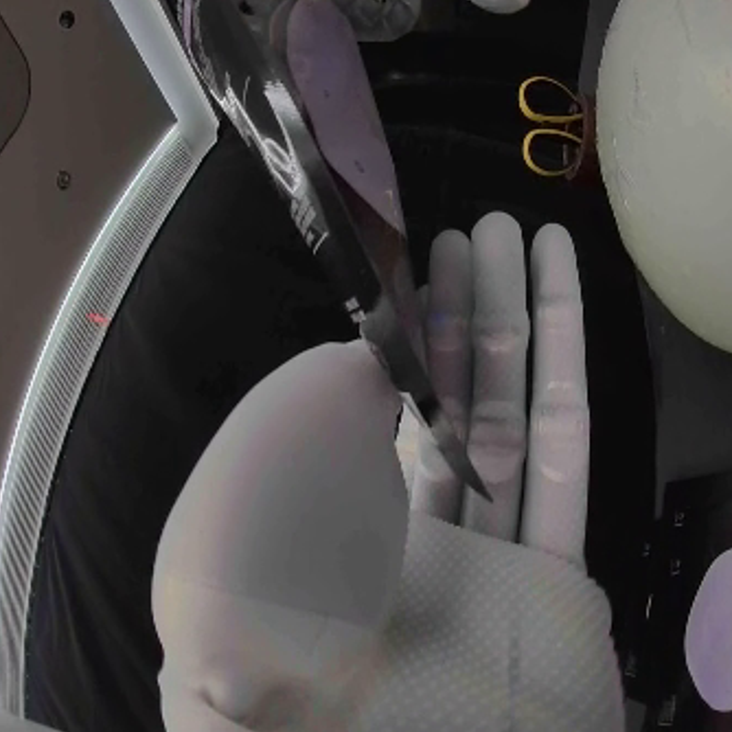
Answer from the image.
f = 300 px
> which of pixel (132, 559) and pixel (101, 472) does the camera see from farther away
Pixel (101, 472)
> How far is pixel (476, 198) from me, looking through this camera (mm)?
~765mm
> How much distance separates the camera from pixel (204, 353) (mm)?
~844mm
